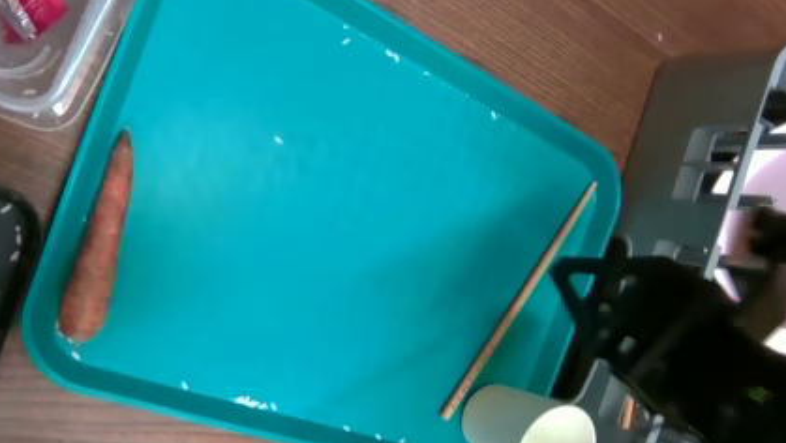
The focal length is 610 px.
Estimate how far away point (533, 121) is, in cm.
48.1
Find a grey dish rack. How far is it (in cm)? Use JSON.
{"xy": [725, 98], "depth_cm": 47.6}
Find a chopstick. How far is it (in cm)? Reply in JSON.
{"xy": [582, 203], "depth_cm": 52.0}
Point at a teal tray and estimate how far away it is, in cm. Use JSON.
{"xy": [362, 183], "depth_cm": 44.0}
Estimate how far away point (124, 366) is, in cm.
39.5
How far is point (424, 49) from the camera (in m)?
0.430
